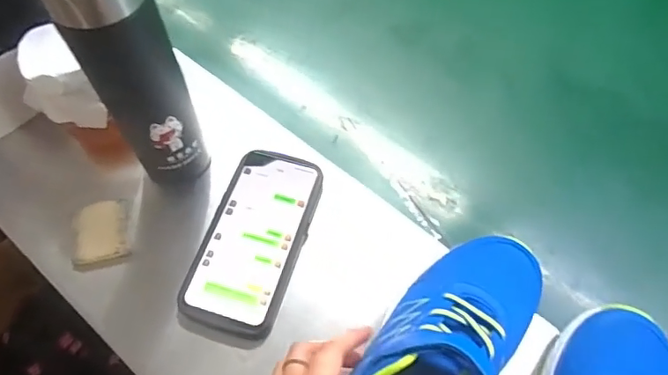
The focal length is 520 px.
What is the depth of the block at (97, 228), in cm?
44.9
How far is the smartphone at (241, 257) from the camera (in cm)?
44.5
